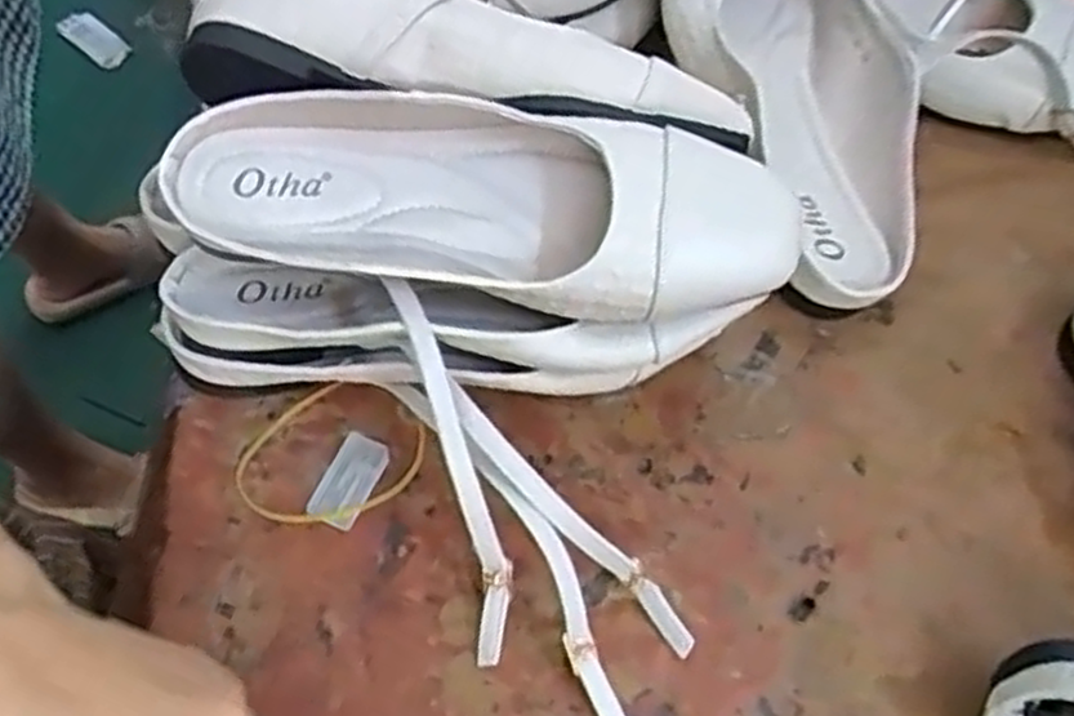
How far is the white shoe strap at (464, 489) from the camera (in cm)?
35.0
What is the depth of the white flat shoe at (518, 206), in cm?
37.0
